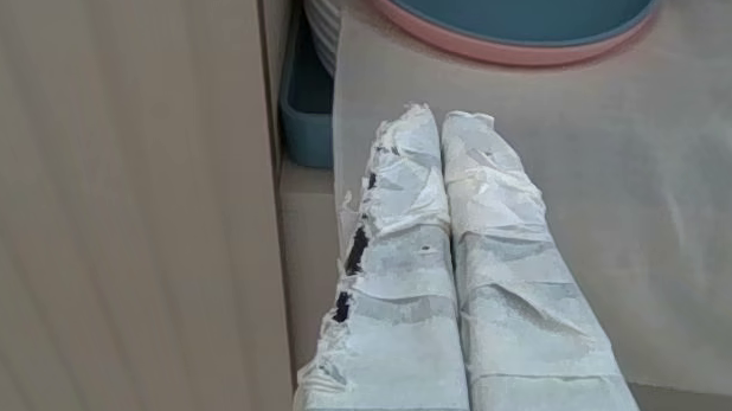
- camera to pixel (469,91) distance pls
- Maybe 42.4 centimetres.
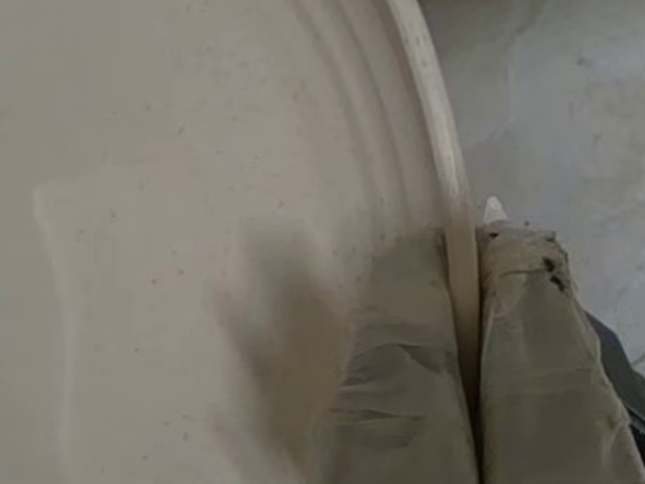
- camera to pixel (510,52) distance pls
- Maybe 70.3 centimetres.
